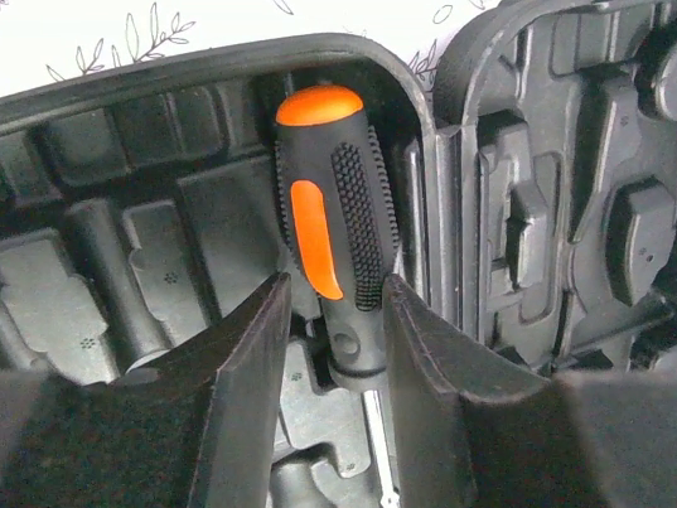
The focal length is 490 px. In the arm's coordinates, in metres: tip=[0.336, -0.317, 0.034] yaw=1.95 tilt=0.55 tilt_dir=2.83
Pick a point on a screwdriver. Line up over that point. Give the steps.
Screwdriver: pixel (341, 232)
Going straight down, the gripper lands at: (333, 285)
Offset right in the picture: about -0.001 m
Offset up in the picture: about 0.022 m
Picture right, in the arm's axes = (cos(yaw), sin(yaw)) = (cos(1.95), sin(1.95)) = (-0.370, 0.929)
Picture up, in the arm's axes = (-sin(yaw), cos(yaw)) = (-0.929, -0.370)
Move = offset right * picture right + offset up * picture up = -0.001 * (-0.370, 0.929) + 0.022 * (-0.929, -0.370) = (-0.020, -0.009) m
Goal = tip + move = (0.336, -0.317) + (-0.020, -0.009) = (0.316, -0.326) m
Distance to move = sqrt((-0.020)^2 + (-0.009)^2) = 0.022 m
Lined up before the move (within 0.02 m)? 0.022 >= 0.02, so no
